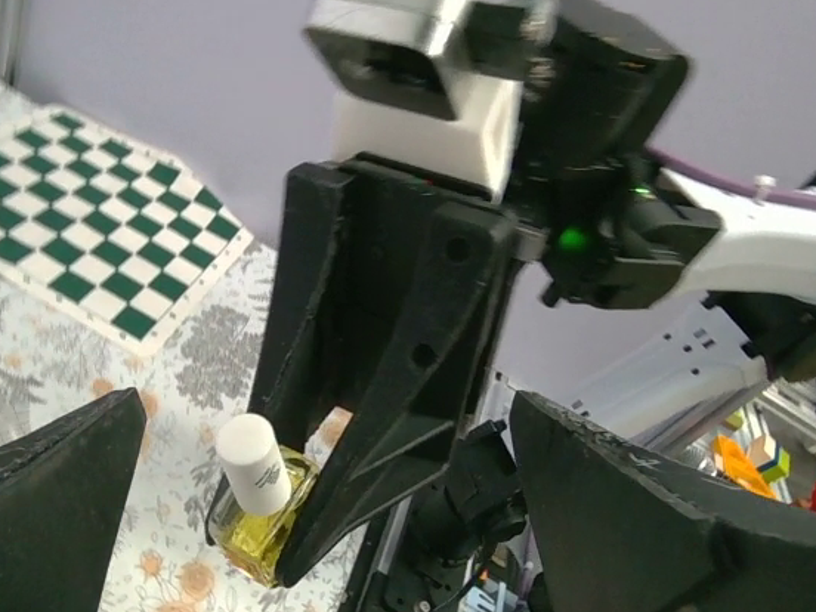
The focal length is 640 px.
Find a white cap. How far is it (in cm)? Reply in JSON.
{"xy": [246, 444], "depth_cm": 16.4}
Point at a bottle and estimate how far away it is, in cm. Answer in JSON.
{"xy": [272, 473], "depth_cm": 17.1}
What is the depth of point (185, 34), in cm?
78.2
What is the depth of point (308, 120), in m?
0.790
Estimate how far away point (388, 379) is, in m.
0.192
